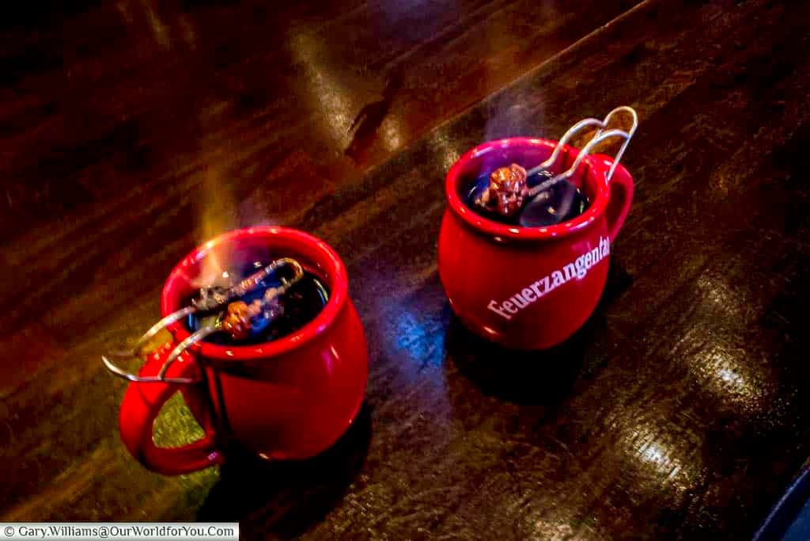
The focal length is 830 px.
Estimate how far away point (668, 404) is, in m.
0.420
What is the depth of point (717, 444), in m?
0.403
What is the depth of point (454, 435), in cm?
41.5
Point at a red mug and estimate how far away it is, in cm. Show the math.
Location: (255, 375)
Endpoints: (141, 461), (347, 291)
Span in the image = √((347 − 141)² + (461 − 291)²) = 267 px
Physical span ≈ 11.7 cm
Distance = focal length × physical span ÷ span in the image = 830 × 11.7 ÷ 267 = 36.4 cm
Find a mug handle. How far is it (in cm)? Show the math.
Location: (149, 409)
Endpoints: (153, 352), (175, 474)
Span in the image = √((175 − 153)² + (474 − 352)²) = 124 px
Physical span ≈ 5.1 cm
Distance = focal length × physical span ÷ span in the image = 830 × 5.1 ÷ 124 = 34.1 cm
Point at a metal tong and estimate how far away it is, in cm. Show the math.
Location: (205, 332)
Endpoints: (114, 374), (297, 262)
Span in the image = √((297 − 114)² + (374 − 262)²) = 215 px
Physical span ≈ 9.3 cm
Distance = focal length × physical span ÷ span in the image = 830 × 9.3 ÷ 215 = 35.9 cm
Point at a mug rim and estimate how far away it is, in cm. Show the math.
Location: (280, 342)
Endpoints: (162, 313), (346, 277)
Span in the image = √((346 − 162)² + (313 − 277)²) = 187 px
Physical span ≈ 8.2 cm
Distance = focal length × physical span ÷ span in the image = 830 × 8.2 ÷ 187 = 36.4 cm
